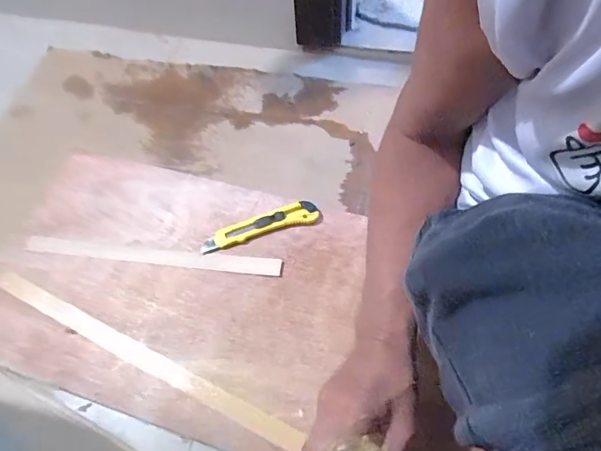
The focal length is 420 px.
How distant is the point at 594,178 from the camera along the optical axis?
9.19 inches

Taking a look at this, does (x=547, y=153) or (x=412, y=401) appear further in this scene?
(x=412, y=401)

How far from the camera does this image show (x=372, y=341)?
1.211ft

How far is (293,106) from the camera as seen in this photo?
73.3cm

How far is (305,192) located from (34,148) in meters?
0.439

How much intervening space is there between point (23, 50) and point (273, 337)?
829 mm

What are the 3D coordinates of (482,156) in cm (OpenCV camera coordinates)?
(14.2, -5.4, 32.9)

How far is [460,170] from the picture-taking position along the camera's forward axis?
1.220ft

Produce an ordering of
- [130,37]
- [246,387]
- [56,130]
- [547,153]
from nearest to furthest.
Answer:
[547,153], [246,387], [56,130], [130,37]

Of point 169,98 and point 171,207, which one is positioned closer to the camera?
point 171,207

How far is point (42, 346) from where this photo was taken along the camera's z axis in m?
0.501

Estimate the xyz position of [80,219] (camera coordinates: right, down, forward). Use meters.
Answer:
(-0.312, -0.008, 0.598)

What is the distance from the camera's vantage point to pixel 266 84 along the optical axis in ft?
2.487

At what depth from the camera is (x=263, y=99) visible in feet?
2.437

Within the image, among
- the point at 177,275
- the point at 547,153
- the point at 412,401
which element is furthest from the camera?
the point at 177,275

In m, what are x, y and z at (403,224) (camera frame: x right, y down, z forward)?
(0.092, -0.001, 0.376)

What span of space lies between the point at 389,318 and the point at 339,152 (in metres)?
0.361

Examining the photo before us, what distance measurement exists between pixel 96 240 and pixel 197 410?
0.900 feet

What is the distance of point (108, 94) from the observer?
76.5 cm

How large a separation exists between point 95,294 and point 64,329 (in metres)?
0.053

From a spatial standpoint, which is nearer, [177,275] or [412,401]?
[412,401]

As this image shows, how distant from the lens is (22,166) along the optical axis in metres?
0.674

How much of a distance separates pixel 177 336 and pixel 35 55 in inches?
29.20
